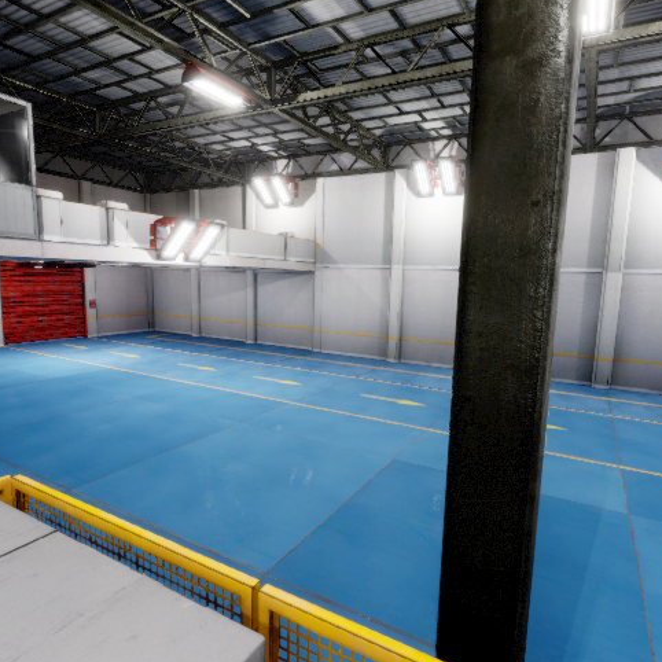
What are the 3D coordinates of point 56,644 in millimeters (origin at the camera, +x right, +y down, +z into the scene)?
(-998, 1149, 1644)

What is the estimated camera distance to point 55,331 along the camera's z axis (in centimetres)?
2265

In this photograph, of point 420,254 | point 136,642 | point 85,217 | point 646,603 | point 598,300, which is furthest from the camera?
point 420,254

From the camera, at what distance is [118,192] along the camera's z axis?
24.8 m

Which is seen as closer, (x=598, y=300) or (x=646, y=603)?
(x=646, y=603)

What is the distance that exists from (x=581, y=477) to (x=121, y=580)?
27.4 feet

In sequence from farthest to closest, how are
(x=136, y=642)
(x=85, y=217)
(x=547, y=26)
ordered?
(x=85, y=217) → (x=547, y=26) → (x=136, y=642)

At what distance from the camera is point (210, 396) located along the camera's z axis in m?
13.0

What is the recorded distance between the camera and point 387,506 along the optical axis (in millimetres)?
6885

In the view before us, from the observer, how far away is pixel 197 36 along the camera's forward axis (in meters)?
9.81

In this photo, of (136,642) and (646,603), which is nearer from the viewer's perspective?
(136,642)

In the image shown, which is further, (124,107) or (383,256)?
(383,256)

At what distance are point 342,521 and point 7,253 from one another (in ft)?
30.5

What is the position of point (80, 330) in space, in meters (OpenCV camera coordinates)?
(-13.07, -0.02, 23.70)

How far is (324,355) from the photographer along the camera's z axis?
20211 mm

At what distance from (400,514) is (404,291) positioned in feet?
42.1

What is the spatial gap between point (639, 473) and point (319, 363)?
12.0 meters

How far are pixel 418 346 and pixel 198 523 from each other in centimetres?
1344

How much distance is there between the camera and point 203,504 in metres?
6.89

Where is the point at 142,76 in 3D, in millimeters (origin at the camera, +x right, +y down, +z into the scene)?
(-5395, -7321, 13016)

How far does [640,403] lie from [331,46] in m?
13.4

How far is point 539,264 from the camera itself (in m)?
1.96

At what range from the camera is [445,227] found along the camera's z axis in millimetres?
17350
